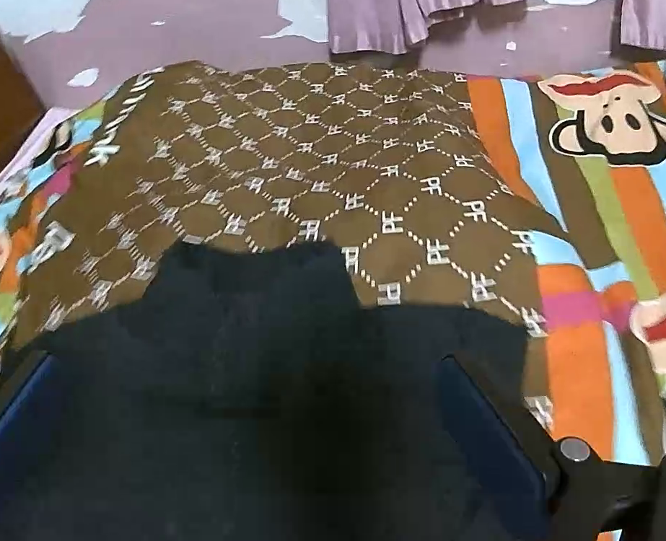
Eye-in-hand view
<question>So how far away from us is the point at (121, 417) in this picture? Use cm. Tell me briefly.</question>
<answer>The point at (121, 417) is at a depth of 35.0 centimeters.</answer>
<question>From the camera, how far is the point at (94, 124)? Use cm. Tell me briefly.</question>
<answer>Measured from the camera, the point at (94, 124) is 82.8 centimeters away.</answer>
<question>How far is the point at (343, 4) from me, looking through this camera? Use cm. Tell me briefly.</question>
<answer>In this image, the depth of the point at (343, 4) is roughly 85.3 centimeters.</answer>
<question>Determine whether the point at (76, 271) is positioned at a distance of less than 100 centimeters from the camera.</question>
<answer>Yes</answer>
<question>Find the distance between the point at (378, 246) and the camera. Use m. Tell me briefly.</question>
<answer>The point at (378, 246) sits 0.522 meters from the camera.</answer>
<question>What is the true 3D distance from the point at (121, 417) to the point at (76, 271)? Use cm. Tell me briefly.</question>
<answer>Measured point to point, the point at (121, 417) and the point at (76, 271) are 29.6 centimeters apart.</answer>
